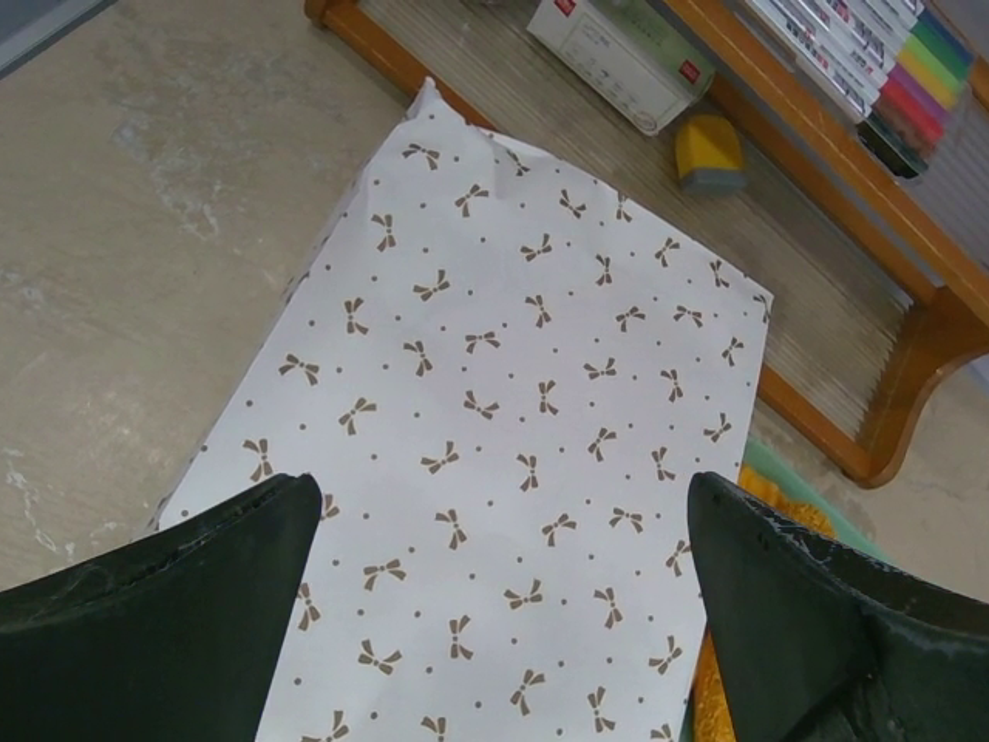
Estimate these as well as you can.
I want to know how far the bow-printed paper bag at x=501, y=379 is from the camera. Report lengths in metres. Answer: 0.329 m
